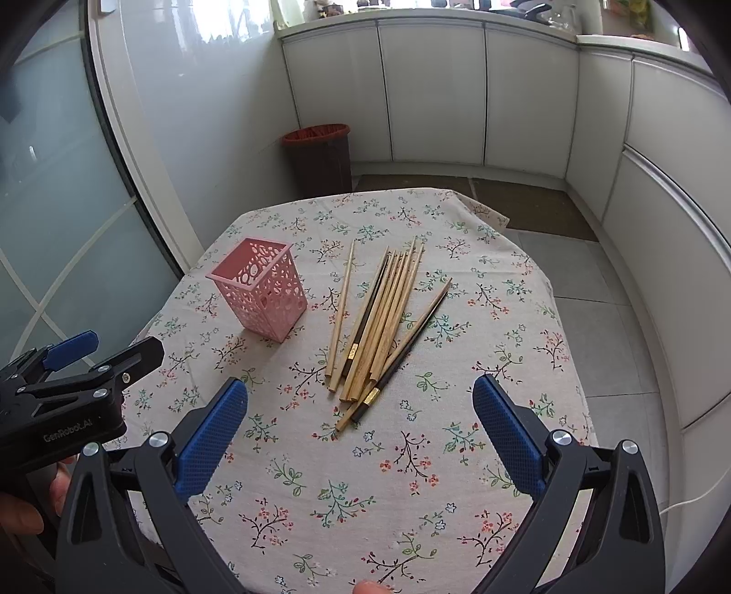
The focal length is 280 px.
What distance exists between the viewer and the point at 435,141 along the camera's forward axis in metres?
1.008

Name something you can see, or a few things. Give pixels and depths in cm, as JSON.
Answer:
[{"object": "tiled floor", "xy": [594, 297], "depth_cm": 60.9}]

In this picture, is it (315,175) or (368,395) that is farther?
(315,175)

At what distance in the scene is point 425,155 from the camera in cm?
106.9

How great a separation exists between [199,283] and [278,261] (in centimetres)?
25.0

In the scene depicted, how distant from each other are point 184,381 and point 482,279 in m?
0.424

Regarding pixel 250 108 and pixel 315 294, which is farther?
pixel 250 108

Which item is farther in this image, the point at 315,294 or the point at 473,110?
the point at 473,110

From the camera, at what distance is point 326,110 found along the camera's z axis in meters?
0.985

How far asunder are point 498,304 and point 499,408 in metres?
0.276

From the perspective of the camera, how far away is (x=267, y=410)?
0.276 m

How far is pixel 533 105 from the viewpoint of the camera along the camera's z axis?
29.29 inches

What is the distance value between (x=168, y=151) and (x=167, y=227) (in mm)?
249

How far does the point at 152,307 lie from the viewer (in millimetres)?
426

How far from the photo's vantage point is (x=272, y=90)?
2.672 ft

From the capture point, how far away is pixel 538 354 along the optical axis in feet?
0.894

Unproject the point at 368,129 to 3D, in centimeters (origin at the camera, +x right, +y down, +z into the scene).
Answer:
(3.2, -73.2, 103.0)

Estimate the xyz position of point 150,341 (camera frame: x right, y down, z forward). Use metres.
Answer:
(-0.120, 0.022, 0.127)
